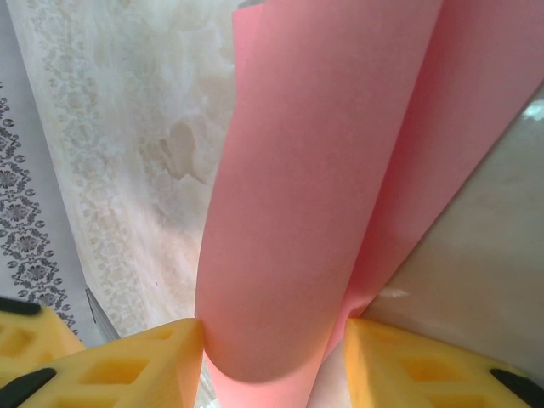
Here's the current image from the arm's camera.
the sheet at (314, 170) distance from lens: 7.2 cm
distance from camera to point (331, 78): 6.6 cm
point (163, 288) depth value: 22.9 cm
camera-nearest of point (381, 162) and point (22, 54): point (381, 162)
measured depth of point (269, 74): 7.3 cm
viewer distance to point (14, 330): 11.2 cm
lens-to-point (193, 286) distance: 18.3 cm
